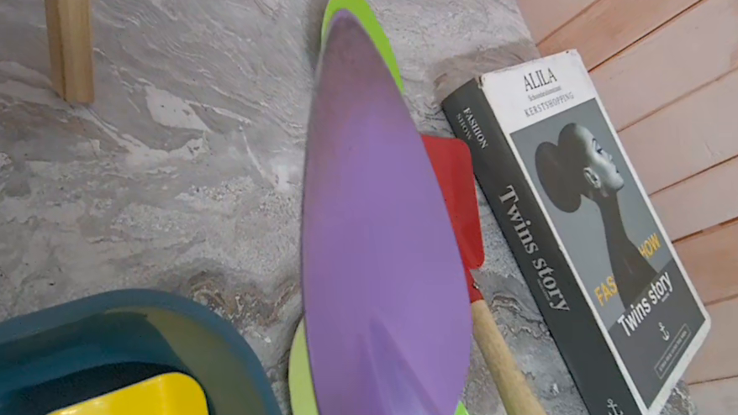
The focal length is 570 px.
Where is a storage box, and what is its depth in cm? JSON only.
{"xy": [618, 301], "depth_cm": 43.9}
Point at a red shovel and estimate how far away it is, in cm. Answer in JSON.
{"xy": [450, 154], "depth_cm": 41.0}
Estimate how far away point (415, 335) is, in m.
0.14
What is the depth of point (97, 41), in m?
0.29
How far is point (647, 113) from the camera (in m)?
0.57
